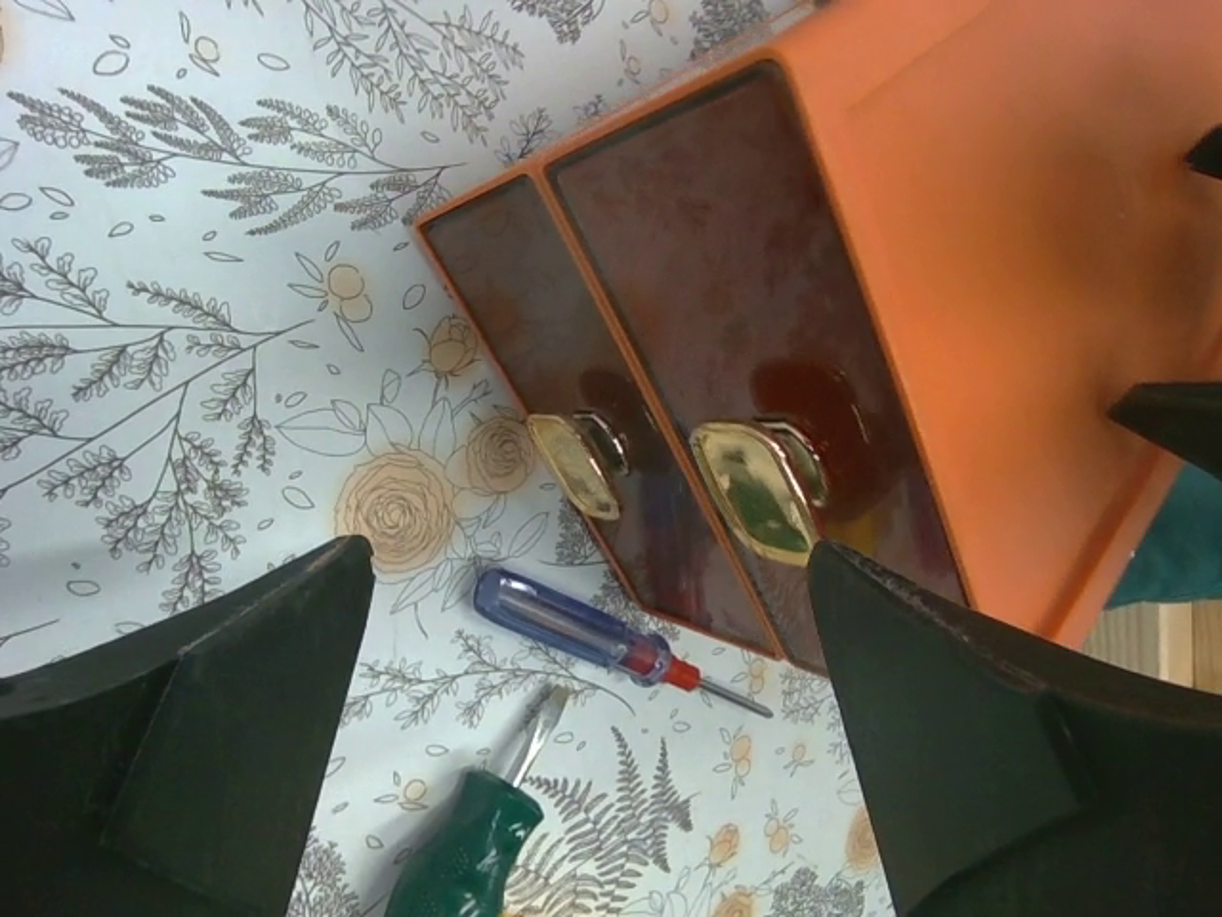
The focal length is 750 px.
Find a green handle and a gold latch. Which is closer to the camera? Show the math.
Green handle: at (455, 874), depth ~ 22.8 cm
Gold latch: at (760, 469), depth ~ 16.5 cm
Comparison: 16.5 < 22.8
Closer to the camera: gold latch
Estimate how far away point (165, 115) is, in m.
0.190
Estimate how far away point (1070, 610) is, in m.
0.181
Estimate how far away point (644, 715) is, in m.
0.300
